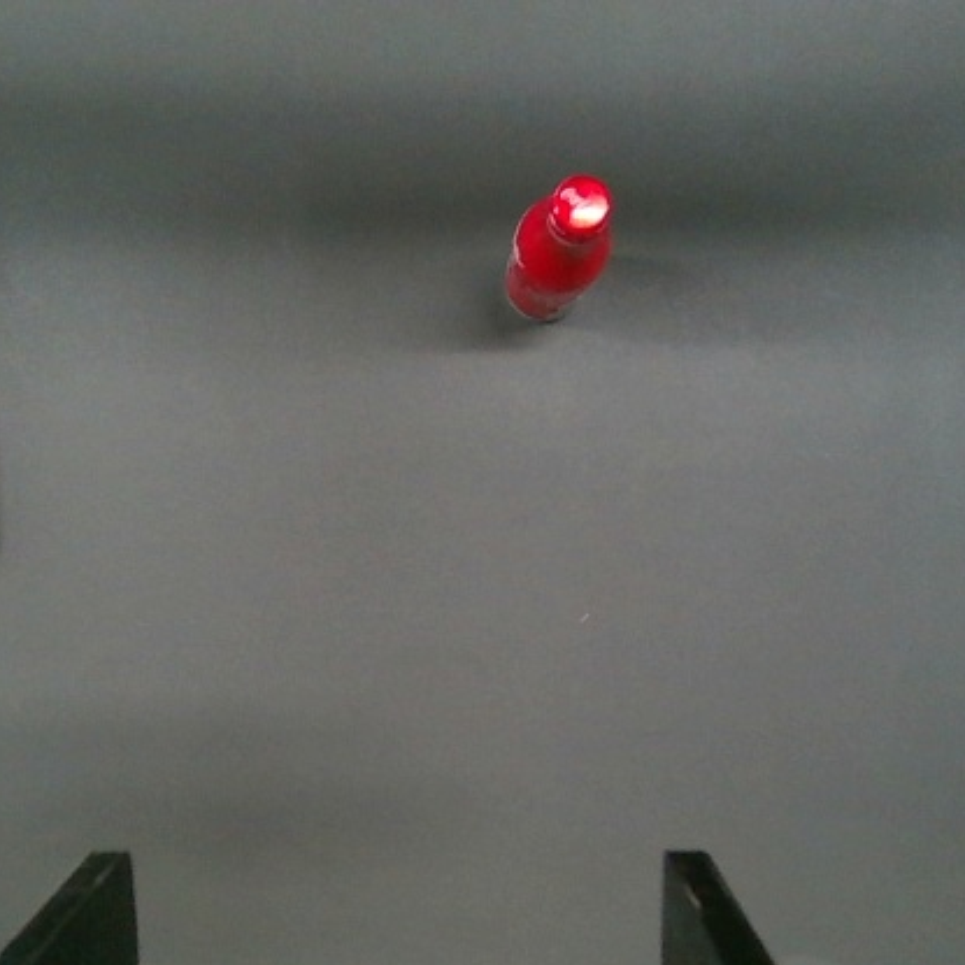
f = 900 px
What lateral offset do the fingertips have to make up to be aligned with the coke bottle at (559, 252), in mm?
Probably 64 millimeters to the right.

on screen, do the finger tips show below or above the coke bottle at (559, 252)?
The finger tips appear below the coke bottle at (559, 252) in the image.

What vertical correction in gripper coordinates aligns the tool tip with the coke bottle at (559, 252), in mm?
Shift 167 millimeters up.

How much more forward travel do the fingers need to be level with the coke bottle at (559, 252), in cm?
About 31.1 centimeters.

